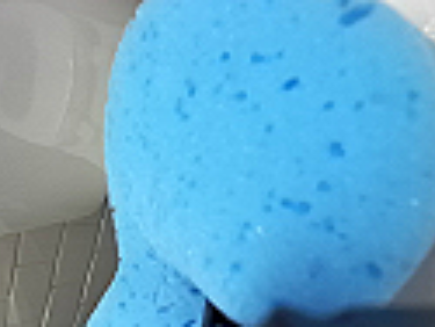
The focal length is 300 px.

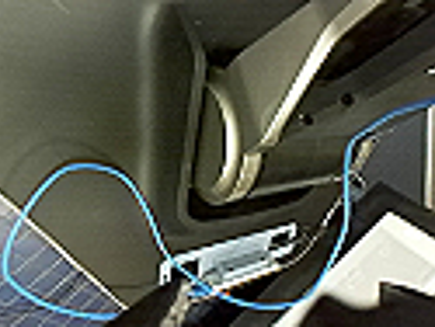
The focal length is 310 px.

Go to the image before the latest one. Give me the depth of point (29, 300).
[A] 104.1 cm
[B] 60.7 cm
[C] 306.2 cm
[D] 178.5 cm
[B] 60.7 cm
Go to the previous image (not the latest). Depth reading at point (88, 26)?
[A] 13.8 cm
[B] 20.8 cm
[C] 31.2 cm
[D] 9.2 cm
[C] 31.2 cm
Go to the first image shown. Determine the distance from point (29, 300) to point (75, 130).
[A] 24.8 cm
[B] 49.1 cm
[B] 49.1 cm
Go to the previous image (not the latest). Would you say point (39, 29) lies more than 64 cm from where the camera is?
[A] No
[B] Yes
[A] No
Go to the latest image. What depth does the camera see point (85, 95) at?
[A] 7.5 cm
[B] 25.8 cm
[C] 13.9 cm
[B] 25.8 cm
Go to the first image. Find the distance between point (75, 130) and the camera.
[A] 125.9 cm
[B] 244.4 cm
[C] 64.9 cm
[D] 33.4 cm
[D] 33.4 cm
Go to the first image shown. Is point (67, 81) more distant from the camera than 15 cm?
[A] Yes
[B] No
[A] Yes
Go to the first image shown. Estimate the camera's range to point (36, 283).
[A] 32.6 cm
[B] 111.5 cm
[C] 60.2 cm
[C] 60.2 cm
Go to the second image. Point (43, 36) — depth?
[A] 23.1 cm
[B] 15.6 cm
[A] 23.1 cm
